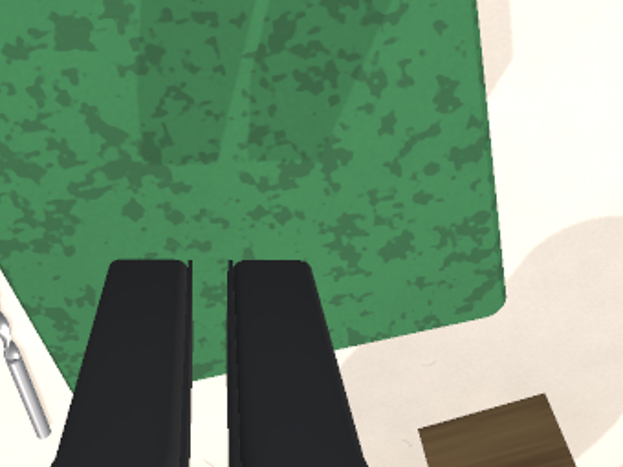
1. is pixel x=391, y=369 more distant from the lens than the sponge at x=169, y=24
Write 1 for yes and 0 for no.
1
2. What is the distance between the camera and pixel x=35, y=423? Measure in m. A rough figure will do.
The depth is 0.21 m.
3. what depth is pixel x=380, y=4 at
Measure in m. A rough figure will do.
It's roughly 0.11 m from the lens.
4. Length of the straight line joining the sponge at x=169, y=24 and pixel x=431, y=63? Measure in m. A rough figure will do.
About 0.03 m.
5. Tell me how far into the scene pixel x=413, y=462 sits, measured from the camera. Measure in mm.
Its depth is about 238 mm.
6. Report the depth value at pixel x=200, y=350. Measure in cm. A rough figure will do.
That's 14 cm.
